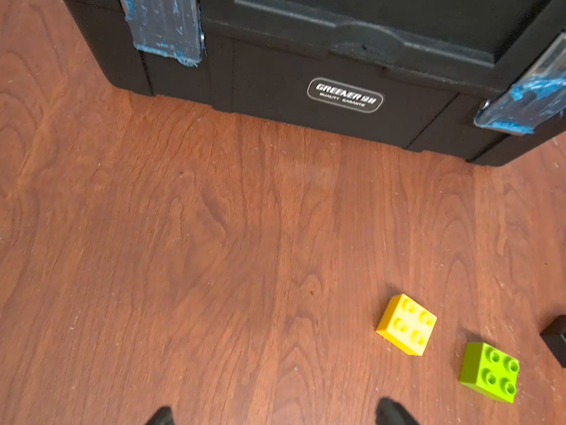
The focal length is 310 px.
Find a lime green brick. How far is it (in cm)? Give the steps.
Position in the image: (490, 371)
Edges: (481, 392), (500, 351)
Apparent span = √((500 - 481)² + (392 - 351)²) = 45 px
True span ≈ 3.3 cm
Distance = focal length × true span / apparent span = 310 × 3.3 / 45 = 22.7 cm
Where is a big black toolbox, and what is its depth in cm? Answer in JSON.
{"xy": [414, 33], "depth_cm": 18.8}
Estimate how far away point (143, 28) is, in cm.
19.7
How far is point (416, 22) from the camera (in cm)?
18.2
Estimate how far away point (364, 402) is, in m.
0.235
